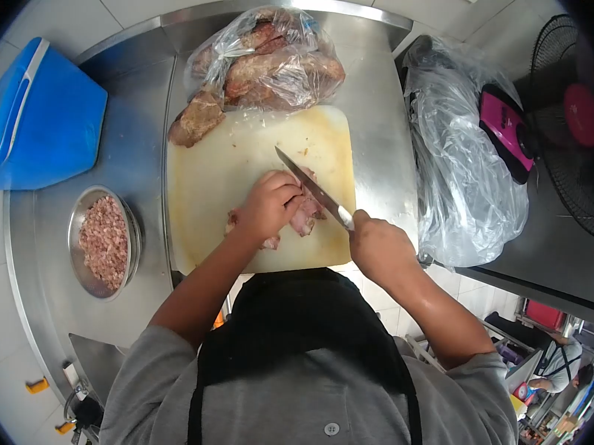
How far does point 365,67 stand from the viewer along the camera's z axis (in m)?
0.482

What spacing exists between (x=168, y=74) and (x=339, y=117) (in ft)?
1.498

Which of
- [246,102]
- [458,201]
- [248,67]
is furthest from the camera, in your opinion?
[458,201]

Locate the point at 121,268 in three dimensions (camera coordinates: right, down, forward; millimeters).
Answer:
(-380, 95, 379)

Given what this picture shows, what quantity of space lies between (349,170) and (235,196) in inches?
9.29

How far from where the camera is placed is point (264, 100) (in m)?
0.385

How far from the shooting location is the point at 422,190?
499 mm

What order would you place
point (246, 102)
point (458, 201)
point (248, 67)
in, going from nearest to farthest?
point (248, 67)
point (246, 102)
point (458, 201)

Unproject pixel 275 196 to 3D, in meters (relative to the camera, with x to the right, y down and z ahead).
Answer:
(-0.034, -0.041, 0.359)

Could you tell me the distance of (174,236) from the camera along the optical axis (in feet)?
1.405

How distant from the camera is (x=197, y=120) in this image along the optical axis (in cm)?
37.1

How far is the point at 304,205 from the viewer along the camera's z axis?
1.472ft

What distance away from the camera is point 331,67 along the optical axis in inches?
15.18

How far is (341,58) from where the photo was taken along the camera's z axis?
18.74 inches

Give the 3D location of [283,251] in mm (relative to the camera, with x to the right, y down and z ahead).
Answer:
(-25, 56, 441)

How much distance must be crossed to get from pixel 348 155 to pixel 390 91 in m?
0.253

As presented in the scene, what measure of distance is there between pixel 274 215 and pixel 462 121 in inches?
18.80

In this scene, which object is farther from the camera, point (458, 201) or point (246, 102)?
point (458, 201)

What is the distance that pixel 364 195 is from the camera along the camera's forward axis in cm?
48.9

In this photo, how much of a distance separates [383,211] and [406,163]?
0.456 feet

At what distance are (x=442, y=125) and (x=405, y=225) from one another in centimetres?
25.7

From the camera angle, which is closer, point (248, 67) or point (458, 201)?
point (248, 67)

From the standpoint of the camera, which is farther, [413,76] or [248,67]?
[413,76]
